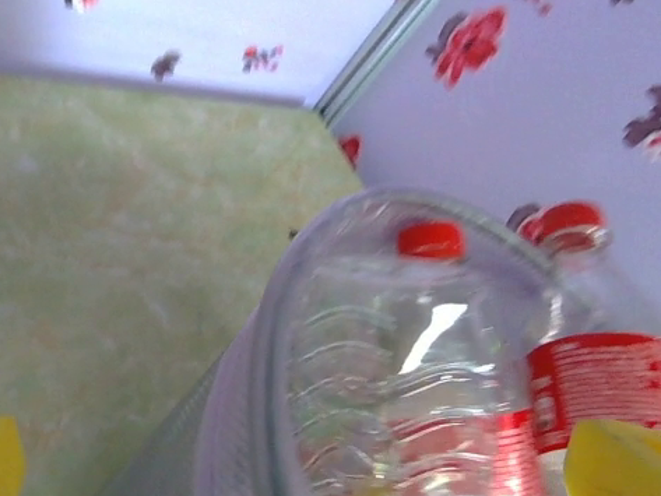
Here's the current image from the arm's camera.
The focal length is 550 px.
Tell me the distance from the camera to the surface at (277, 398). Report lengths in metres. 0.142
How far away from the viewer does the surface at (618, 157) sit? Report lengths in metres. 0.655
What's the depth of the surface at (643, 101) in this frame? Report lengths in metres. 0.633
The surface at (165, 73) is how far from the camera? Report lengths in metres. 0.658
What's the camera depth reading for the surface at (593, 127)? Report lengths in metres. 0.668
